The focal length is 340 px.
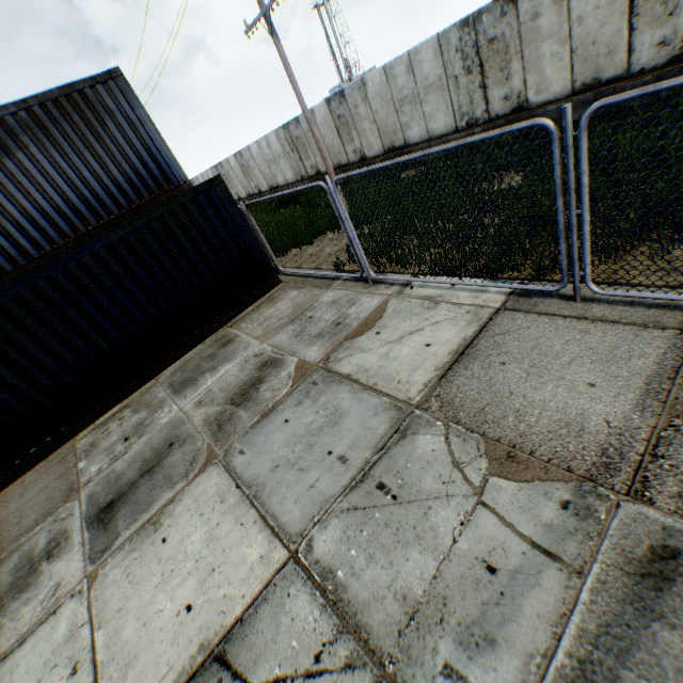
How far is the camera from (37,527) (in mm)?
5250

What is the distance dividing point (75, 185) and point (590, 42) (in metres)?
13.5

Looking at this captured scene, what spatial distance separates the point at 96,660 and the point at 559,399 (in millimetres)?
5091

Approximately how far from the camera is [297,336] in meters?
6.66

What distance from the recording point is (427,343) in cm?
488

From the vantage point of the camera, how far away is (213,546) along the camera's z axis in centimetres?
368

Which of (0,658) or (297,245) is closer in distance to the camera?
(0,658)

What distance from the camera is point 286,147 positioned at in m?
19.5

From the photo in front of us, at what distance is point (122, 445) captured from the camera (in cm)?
615

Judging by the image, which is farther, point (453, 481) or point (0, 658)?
point (0, 658)

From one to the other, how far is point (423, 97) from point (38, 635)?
16.2 m

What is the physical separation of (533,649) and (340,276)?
7010 millimetres

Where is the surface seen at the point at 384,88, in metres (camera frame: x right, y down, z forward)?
(1.68, -9.85, 13.27)

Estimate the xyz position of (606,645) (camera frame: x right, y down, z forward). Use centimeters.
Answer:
(157, 180, 202)

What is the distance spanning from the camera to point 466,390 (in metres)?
3.93

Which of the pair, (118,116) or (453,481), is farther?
(118,116)

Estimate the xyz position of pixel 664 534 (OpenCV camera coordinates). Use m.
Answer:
(2.17, 1.29, 2.29)

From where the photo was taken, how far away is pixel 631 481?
8.53 ft

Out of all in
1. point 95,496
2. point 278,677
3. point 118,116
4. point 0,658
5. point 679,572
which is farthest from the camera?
point 118,116

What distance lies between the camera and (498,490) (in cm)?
294

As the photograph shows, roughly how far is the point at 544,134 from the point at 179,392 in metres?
11.4

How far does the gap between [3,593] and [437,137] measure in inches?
638

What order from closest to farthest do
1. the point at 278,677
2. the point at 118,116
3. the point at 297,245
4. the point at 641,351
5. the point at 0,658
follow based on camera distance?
the point at 278,677 → the point at 641,351 → the point at 0,658 → the point at 118,116 → the point at 297,245
